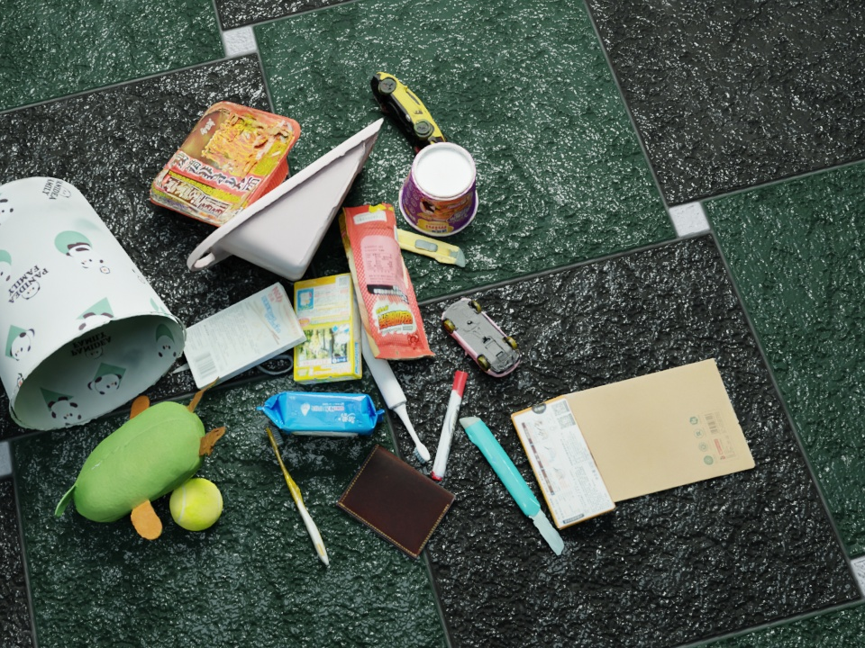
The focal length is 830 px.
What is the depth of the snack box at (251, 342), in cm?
109.3
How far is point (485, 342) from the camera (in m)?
1.08
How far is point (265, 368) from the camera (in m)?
1.11
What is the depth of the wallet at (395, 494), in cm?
104.8
